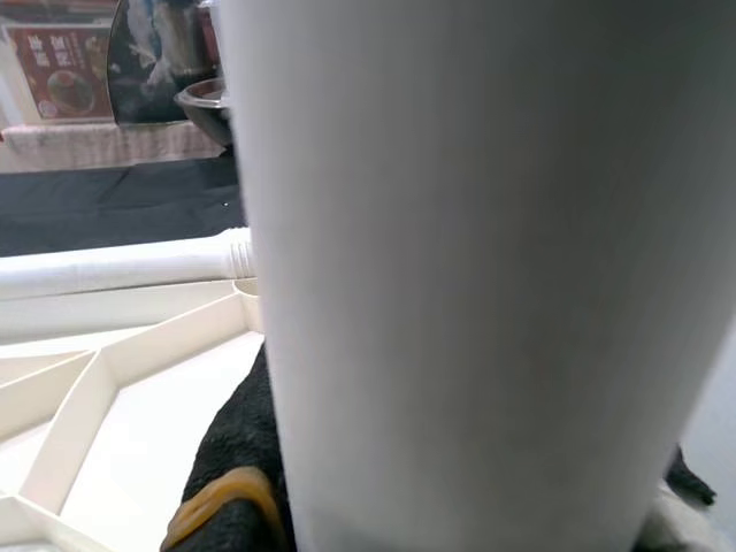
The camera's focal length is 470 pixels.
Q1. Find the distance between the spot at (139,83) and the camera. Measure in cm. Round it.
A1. 94 centimetres.

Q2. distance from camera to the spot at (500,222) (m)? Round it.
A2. 0.05 metres.

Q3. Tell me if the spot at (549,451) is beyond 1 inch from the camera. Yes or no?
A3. Yes.

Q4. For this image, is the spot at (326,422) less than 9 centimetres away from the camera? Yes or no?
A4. Yes.

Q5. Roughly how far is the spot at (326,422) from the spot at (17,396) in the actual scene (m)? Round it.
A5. 0.28 metres.

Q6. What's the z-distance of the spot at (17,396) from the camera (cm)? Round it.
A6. 26 centimetres.

